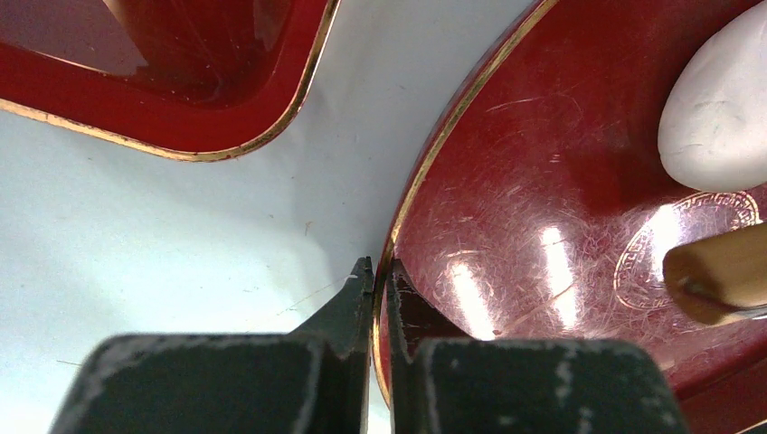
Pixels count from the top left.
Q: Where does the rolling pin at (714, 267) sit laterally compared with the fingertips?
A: right by 11.4 cm
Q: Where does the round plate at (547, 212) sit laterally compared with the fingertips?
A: right by 6.6 cm
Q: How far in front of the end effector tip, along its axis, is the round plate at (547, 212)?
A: about 1.9 cm
